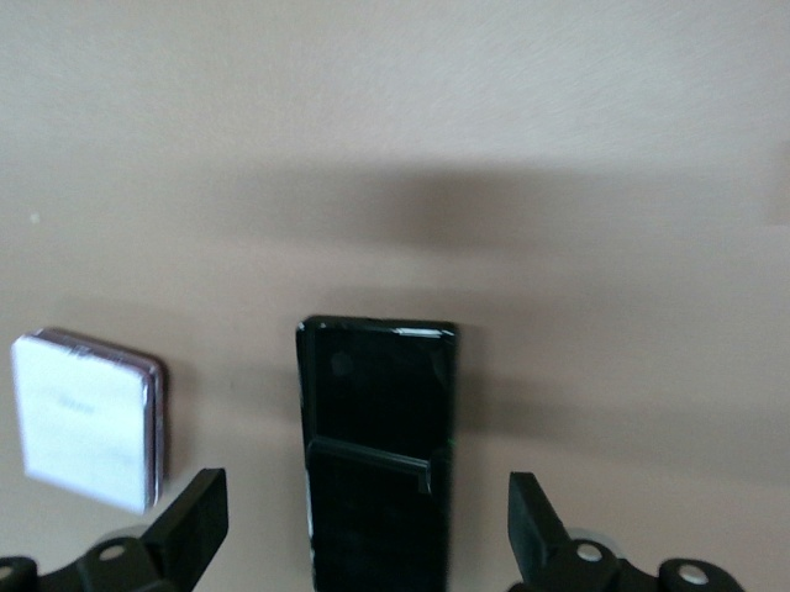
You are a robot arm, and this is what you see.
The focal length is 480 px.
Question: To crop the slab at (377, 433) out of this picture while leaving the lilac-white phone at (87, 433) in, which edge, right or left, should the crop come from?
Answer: right

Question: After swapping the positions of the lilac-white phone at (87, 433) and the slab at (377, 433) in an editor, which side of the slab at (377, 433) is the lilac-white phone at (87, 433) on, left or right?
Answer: right

